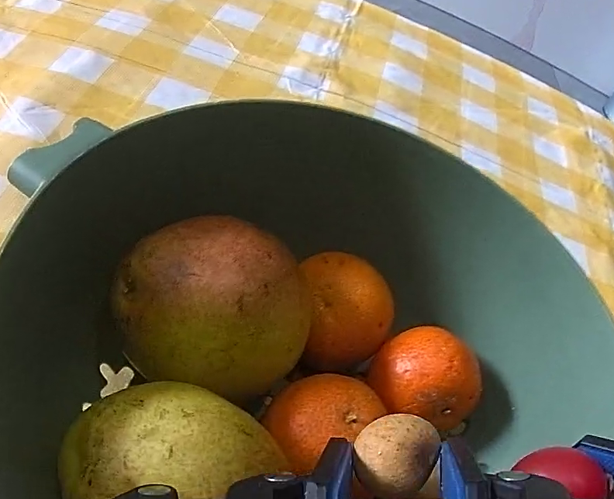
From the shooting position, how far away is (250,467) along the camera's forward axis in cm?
13.7

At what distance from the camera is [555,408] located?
0.194 meters

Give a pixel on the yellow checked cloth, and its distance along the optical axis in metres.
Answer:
[12, 29], 0.312 metres

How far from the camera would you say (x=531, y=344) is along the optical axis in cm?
20.9

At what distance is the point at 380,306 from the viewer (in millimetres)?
213

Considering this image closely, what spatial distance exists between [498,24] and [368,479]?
1679 mm

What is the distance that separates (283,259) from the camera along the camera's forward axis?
7.37 inches

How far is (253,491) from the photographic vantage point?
95mm

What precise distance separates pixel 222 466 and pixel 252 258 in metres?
0.067

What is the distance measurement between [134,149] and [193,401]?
0.078 metres

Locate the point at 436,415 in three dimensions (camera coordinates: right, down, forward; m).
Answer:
(0.046, 0.059, 0.198)

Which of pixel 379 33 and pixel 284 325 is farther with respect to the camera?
pixel 379 33

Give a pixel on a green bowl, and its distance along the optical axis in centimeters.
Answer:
(477, 231), 21.6 centimeters

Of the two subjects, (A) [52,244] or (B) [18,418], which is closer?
(B) [18,418]

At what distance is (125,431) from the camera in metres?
0.132

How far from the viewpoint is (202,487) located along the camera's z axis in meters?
0.127

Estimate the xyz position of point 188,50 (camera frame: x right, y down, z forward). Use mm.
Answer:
(-77, -124, 344)

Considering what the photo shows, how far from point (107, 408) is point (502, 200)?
0.504 feet

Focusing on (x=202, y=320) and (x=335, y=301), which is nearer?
(x=202, y=320)

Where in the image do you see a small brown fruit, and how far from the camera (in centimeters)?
[396,456], 14.0 centimeters
